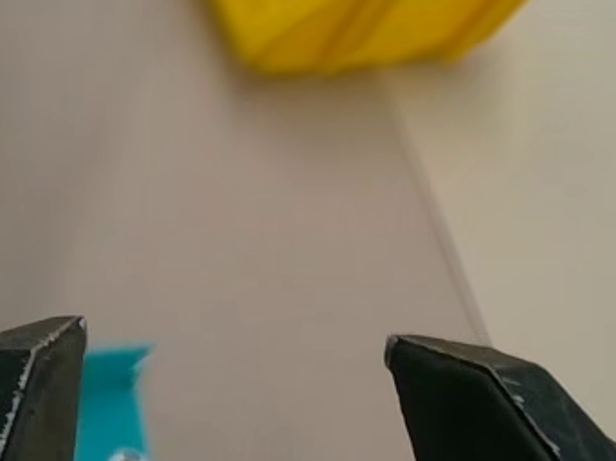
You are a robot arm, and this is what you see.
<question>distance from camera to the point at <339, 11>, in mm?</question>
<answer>Approx. 322 mm</answer>
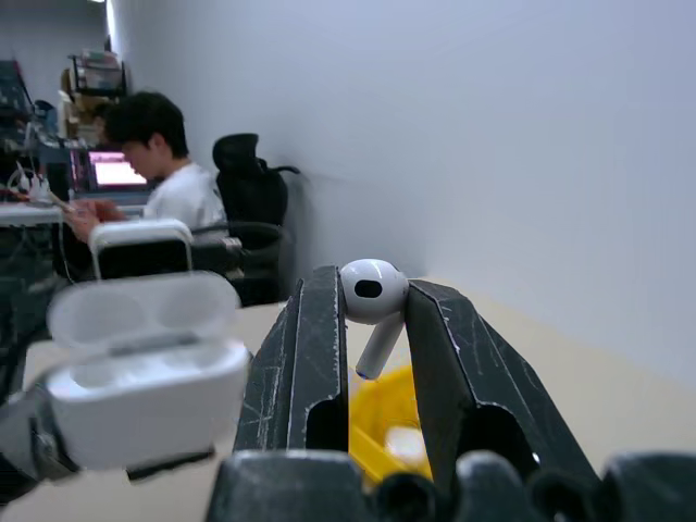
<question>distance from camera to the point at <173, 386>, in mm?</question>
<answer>Approx. 135 mm</answer>
